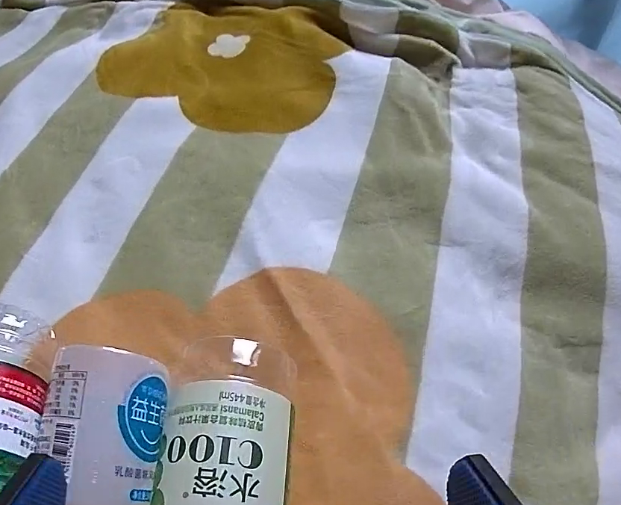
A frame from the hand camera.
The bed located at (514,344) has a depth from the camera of 27.9 cm.
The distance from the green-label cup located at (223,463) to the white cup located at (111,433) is 5.2 cm.
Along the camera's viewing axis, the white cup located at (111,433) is 17.2 cm out.
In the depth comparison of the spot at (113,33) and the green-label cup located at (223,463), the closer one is the green-label cup located at (223,463).
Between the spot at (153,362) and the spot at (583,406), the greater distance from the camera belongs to the spot at (583,406).
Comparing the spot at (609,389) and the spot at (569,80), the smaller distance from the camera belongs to the spot at (609,389).
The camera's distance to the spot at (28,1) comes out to 48.9 cm.
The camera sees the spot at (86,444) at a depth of 16.5 cm.
